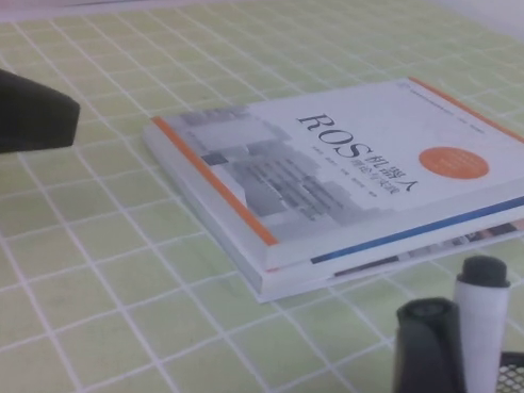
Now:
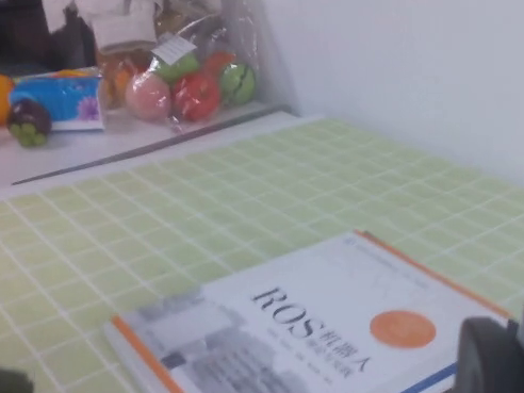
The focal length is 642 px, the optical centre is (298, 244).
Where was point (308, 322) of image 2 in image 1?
[355, 145]
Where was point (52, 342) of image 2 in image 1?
[91, 141]
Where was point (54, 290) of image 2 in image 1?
[95, 98]
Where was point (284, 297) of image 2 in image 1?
[332, 123]
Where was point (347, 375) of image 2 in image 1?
[393, 192]
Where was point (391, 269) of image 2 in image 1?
[445, 113]
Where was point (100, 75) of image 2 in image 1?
out of view
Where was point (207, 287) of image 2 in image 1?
[252, 105]
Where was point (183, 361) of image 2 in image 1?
[225, 161]
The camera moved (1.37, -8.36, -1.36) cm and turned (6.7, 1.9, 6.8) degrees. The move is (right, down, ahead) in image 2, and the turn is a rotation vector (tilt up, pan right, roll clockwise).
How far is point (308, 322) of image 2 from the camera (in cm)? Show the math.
Same point in image 1: (355, 145)
Lens distortion: small
Without the rotation = (355, 145) rotated by (-6.7, -1.9, -6.8) degrees = (326, 216)
Disparity in y = 216 − 322 = -106 px
Pixels from centre = 216 − 244 = -28 px
Depth = (focal length × move down − pixels from centre × move ahead) / disparity = (642 × (-8.36) − (-28) × (-1.36)) / (-106) = (-5367.12 − 38.08) / (-106) = -5405.2 / (-106) = 51.0 cm
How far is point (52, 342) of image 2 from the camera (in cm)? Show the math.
Same point in image 1: (91, 141)
Lens distortion: small
Without the rotation = (91, 141) rotated by (-6.7, -1.9, -6.8) degrees = (63, 242)
Disparity in y = 242 − 342 = -100 px
Pixels from centre = 242 − 244 = -2 px
Depth = (focal length × move down − pixels from centre × move ahead) / disparity = (642 × (-8.36) − (-2) × (-1.36)) / (-100) = (-5367.12 − 2.72) / (-100) = -5369.84 / (-100) = 53.7 cm
